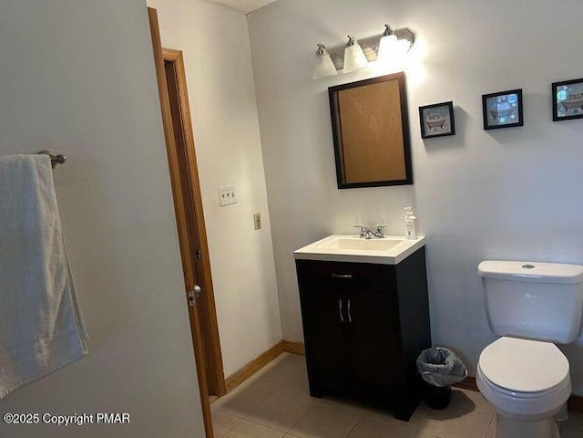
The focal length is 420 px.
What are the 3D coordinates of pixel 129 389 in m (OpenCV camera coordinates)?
(-0.47, 0.50, 1.25)

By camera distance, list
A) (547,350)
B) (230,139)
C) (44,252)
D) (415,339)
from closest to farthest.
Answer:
(44,252) → (547,350) → (415,339) → (230,139)

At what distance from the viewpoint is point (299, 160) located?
2.87 metres

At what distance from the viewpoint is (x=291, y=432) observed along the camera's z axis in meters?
2.25

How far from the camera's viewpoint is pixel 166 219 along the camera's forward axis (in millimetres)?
1374

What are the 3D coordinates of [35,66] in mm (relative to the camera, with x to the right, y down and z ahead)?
(-627, -374, 1042)

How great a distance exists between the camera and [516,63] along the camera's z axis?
6.82 feet

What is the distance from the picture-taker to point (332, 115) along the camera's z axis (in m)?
2.63

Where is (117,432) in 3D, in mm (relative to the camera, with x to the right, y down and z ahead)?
(-496, 605, 1208)

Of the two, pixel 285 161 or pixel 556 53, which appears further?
pixel 285 161

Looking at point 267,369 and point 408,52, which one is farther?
point 267,369

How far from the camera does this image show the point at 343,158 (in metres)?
2.66

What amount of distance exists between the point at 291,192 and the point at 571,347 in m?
1.81

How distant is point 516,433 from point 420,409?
617mm

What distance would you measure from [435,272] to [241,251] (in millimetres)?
1235

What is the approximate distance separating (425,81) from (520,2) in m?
0.54

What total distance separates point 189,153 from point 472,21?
5.42 ft

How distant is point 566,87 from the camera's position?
1965 millimetres

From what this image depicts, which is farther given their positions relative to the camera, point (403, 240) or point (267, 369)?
point (267, 369)

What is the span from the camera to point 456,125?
228 cm

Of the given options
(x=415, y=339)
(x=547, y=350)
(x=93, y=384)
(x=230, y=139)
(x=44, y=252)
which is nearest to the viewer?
(x=44, y=252)

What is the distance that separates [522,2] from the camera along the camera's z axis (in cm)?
203

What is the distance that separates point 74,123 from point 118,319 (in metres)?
0.55
